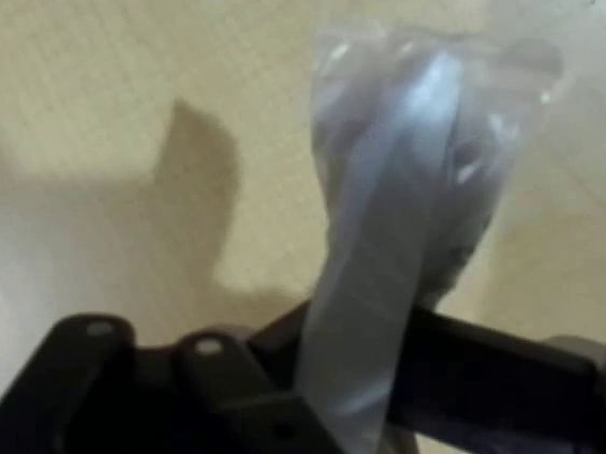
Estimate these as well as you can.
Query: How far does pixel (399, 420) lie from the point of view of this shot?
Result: The camera is 101 mm from pixel (399, 420).
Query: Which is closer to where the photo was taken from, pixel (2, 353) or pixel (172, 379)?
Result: Pixel (172, 379) sits closer.
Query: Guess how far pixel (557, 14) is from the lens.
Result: It's about 265 mm away.
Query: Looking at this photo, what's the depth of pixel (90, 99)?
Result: Somewhere near 274 mm.
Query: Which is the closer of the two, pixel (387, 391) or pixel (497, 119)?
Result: Pixel (387, 391) is nearer.
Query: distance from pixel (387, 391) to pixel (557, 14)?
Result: Best guess: 194 mm.
